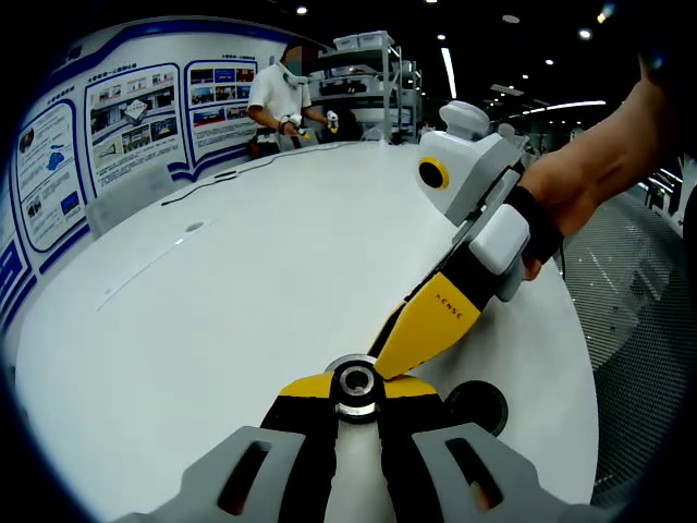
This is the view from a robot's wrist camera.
Which is the far one, pixel 254,177 or pixel 485,230? Reply in plain English.
I think pixel 254,177.

Depth to pixel 390,144, please. Reply in plain English.
1.359m from the camera.

From the camera's viewpoint, is pixel 314,92 closer in than pixel 260,201? Yes or no?
no

Pixel 208,132 is further than pixel 198,415 by how much? Reply in plain English.
Pixel 208,132 sits 1.553m further back.

Roughly how far is pixel 260,201 from pixel 485,230 in the actual scene? Reply in plain English.
It's about 0.454m.

